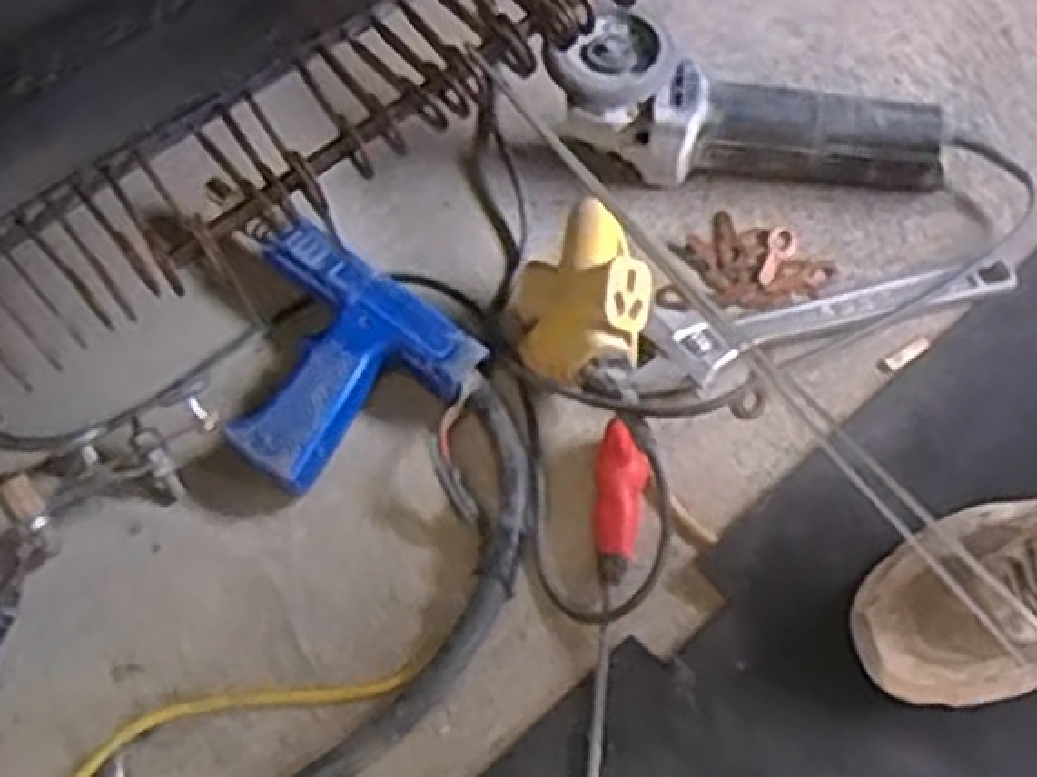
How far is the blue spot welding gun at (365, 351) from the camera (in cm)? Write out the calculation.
Edge pixels: (261, 246), (467, 386)
True span ≈ 16.0 cm
Span in pixels = √((467 - 261)² + (386 - 246)²) = 249 px
Focal length ≈ 1190 px
Distance = focal length · true span / span in pixels = 1190 · 16.0 / 249 = 76.5 cm
